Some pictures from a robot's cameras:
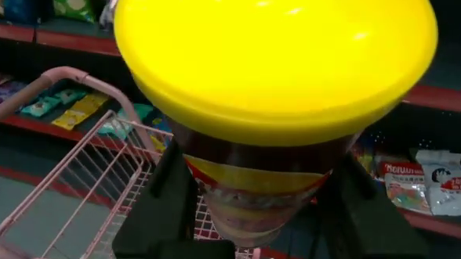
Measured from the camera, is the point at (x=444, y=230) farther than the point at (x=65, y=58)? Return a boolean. False
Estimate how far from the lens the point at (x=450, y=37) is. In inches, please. The point at (x=450, y=37) sits 28.2 inches from the camera.
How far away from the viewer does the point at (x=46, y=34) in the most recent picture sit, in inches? In camera coordinates, the point at (x=46, y=34) in the most recent picture has a depth of 30.5 inches.
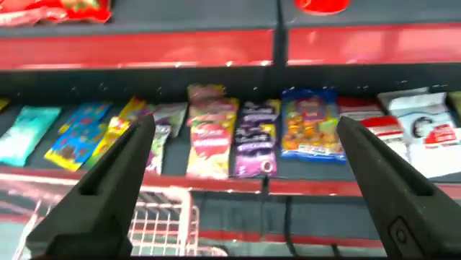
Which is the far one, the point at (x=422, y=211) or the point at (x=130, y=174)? For the point at (x=422, y=211) versus the point at (x=130, y=174), the deeper object is the point at (x=130, y=174).
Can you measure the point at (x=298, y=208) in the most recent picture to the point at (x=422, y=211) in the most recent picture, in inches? The segment joining the point at (x=298, y=208) in the most recent picture and the point at (x=422, y=211) in the most recent picture has a length of 36.8 inches.
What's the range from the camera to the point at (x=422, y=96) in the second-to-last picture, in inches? The camera's distance to the point at (x=422, y=96) in the second-to-last picture comes out to 20.7 inches.
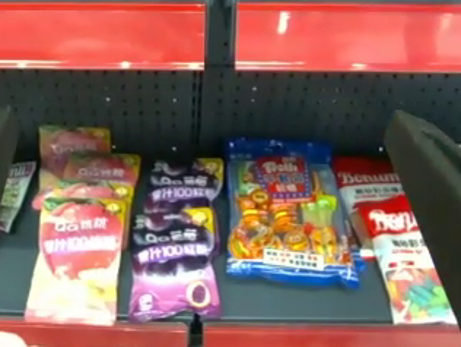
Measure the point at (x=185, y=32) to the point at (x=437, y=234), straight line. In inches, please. The direct distance between the point at (x=185, y=32) and the point at (x=437, y=234) works out to 8.2 inches.
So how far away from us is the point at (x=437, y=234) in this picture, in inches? The picture puts the point at (x=437, y=234) at a depth of 4.2 inches.
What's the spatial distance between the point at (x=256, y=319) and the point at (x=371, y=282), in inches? As the crow flies, the point at (x=256, y=319) to the point at (x=371, y=282) is 6.3 inches.
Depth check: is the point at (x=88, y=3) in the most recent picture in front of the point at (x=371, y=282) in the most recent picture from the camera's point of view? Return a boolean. True
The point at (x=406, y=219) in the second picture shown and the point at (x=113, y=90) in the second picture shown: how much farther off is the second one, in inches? Measured from the camera, the point at (x=113, y=90) in the second picture shown sits behind the point at (x=406, y=219) in the second picture shown by 27.6 inches.
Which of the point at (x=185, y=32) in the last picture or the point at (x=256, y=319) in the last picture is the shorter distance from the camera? Of the point at (x=256, y=319) in the last picture and the point at (x=185, y=32) in the last picture, the one nearer the lens is the point at (x=185, y=32) in the last picture.
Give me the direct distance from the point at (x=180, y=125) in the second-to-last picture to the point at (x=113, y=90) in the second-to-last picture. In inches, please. Straight-line distance, the point at (x=180, y=125) in the second-to-last picture to the point at (x=113, y=90) in the second-to-last picture: 10.9 inches.
